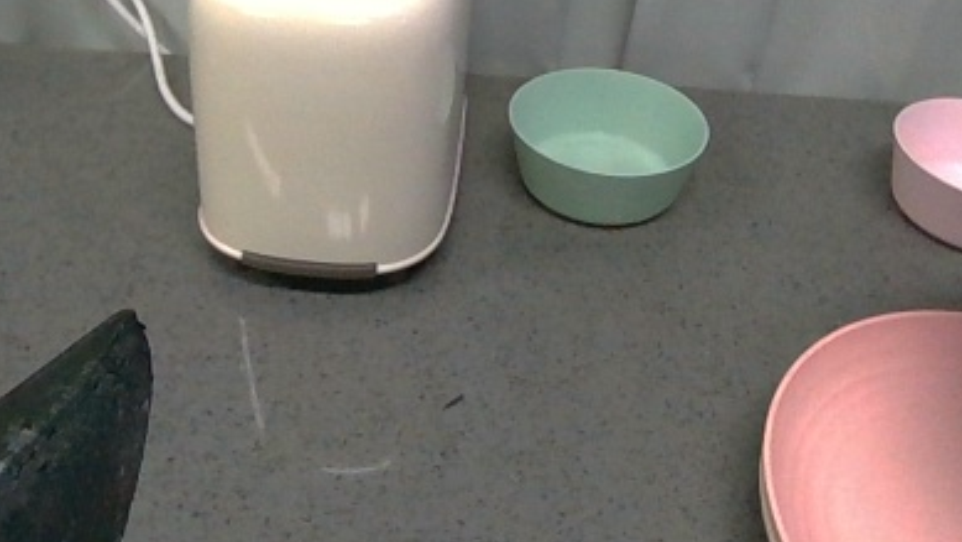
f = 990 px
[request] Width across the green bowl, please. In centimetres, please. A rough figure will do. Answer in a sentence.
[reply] It measures about 11 centimetres.
